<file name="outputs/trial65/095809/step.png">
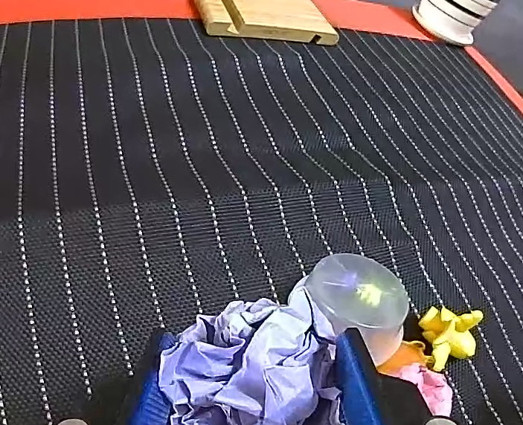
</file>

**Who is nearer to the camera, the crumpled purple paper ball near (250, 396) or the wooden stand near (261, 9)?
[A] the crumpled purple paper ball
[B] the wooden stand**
A

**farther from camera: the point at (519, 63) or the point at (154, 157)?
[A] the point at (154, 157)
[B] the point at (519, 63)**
B

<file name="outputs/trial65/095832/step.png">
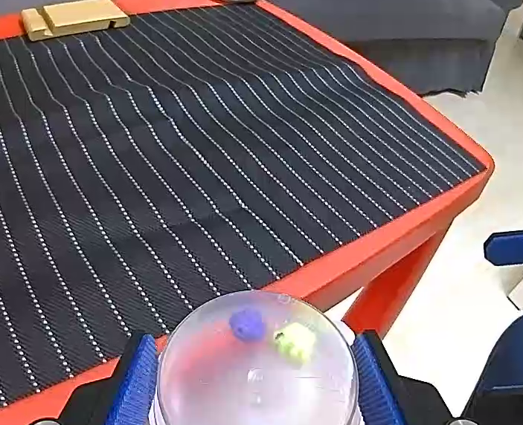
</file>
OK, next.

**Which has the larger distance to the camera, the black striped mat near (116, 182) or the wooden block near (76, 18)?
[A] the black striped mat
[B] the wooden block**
B

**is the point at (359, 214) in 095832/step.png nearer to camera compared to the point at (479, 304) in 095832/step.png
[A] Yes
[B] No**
A

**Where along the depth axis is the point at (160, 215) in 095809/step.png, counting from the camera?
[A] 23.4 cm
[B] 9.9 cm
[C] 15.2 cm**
A

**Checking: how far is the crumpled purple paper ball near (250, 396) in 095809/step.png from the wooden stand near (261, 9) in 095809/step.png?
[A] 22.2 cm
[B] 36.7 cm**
B

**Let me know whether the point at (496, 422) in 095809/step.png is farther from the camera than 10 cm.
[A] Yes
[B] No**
A

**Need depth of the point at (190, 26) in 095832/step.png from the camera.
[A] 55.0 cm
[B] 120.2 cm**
A

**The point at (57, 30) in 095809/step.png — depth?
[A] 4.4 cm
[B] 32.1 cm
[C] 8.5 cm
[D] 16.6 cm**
B

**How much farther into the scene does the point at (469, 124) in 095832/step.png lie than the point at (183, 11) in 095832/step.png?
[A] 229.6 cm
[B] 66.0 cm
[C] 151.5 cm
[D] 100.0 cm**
D

